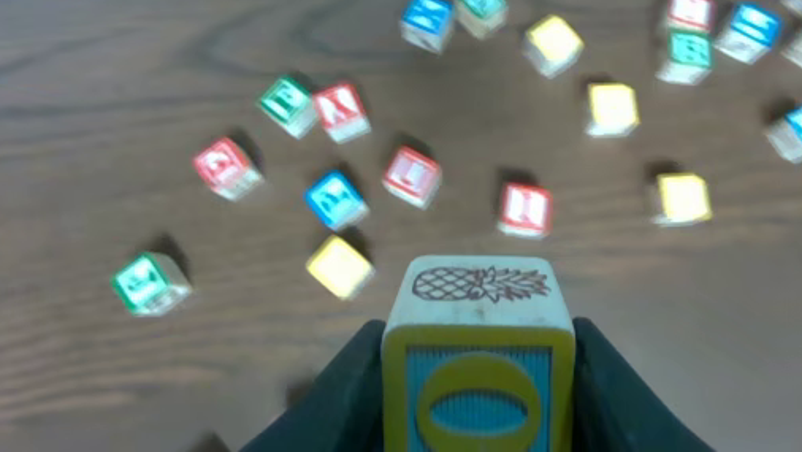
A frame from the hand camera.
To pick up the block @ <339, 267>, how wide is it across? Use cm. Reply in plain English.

Measured across, the block @ <339, 267> comes to 3.9cm.

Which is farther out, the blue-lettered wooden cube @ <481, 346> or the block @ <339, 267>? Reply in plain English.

From the camera's viewpoint, the farther of the blue-lettered wooden cube @ <481, 346> and the block @ <339, 267> is the block.

